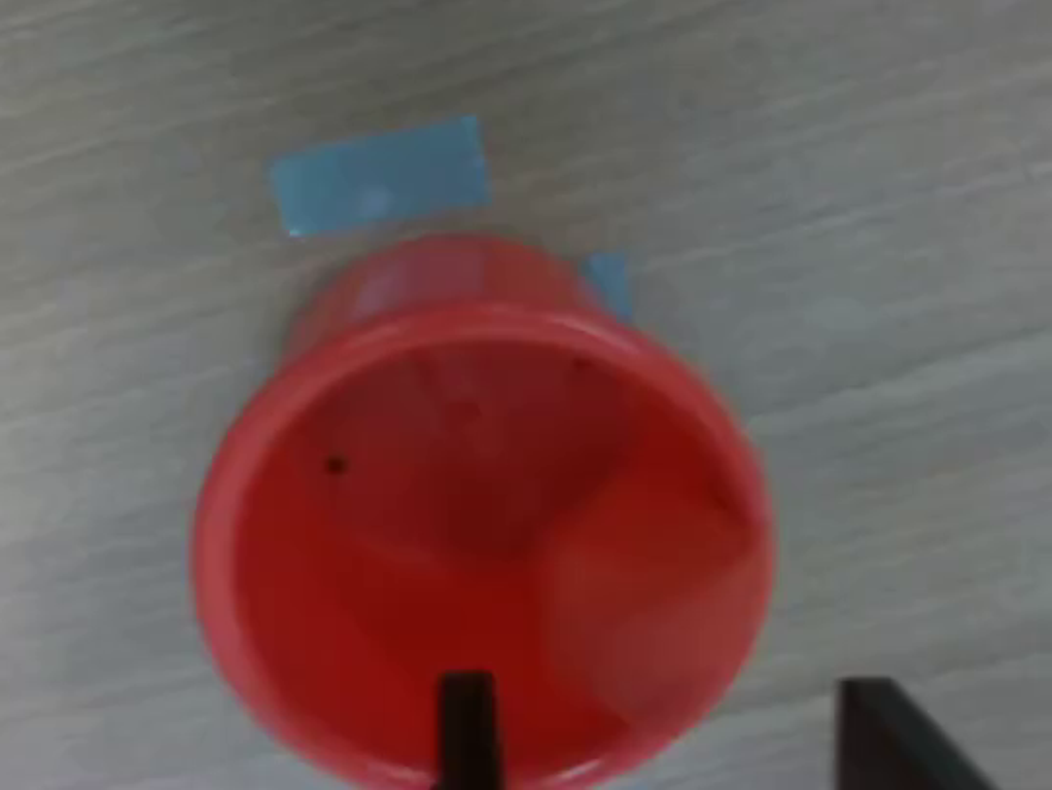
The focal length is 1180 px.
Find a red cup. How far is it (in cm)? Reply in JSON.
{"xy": [389, 440], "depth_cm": 25.6}
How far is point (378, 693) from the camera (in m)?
0.220
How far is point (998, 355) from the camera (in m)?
0.265
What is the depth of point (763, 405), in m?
0.267
